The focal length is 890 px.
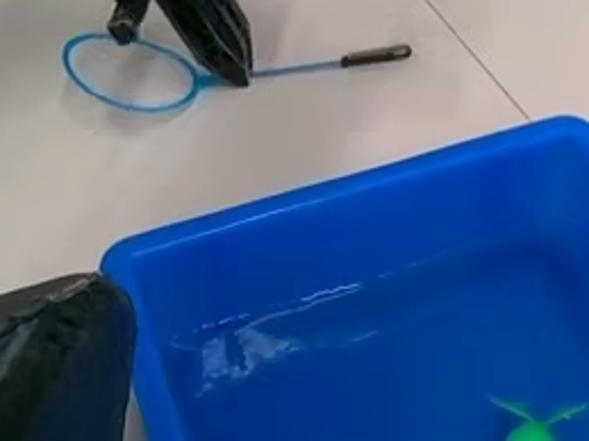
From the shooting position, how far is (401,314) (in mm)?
348

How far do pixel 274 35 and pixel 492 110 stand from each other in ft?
0.429

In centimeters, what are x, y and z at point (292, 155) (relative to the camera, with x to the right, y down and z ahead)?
(0.0, -3.1, 42.6)

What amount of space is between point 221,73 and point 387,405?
21.2 cm

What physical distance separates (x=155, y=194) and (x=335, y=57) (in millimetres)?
131

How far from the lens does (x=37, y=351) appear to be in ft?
0.248

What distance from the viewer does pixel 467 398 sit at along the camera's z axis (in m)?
0.317

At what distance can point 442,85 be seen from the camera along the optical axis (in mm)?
459

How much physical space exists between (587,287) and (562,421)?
5.8cm

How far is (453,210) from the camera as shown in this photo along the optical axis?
1.116 ft

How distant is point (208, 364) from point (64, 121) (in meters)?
0.176

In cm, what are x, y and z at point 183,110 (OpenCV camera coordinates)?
(-5.5, -5.5, 45.4)

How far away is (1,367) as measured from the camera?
2.81 inches

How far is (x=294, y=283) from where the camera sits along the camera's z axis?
343 mm

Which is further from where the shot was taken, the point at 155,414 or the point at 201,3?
the point at 201,3

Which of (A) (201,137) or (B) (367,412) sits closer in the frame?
(B) (367,412)

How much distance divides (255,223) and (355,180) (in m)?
0.039

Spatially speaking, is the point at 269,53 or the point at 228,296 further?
the point at 269,53

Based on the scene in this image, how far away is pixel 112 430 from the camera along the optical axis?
88 millimetres

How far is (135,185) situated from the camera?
0.420 m

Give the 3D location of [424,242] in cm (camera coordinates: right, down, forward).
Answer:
(5.1, 0.9, 34.7)
